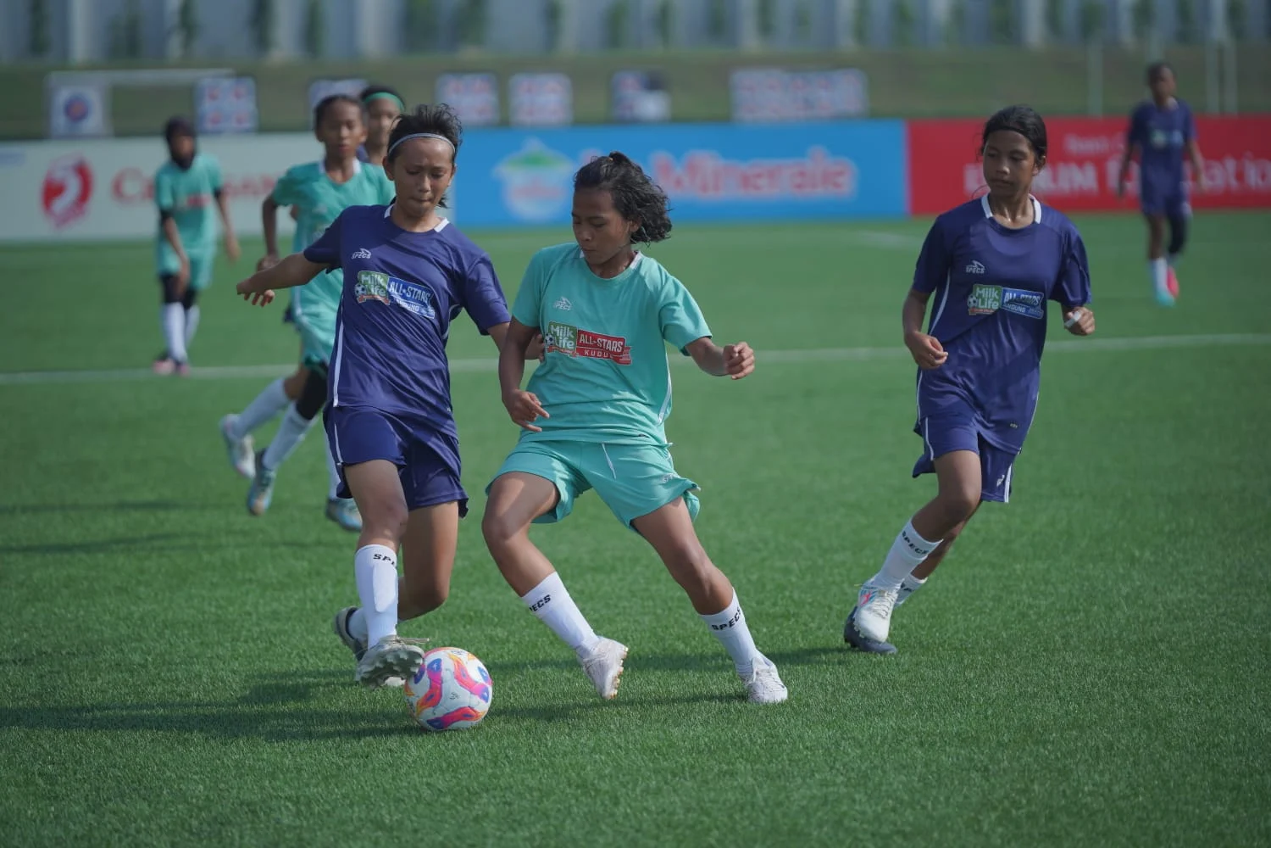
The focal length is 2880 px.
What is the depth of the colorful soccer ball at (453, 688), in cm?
887.5
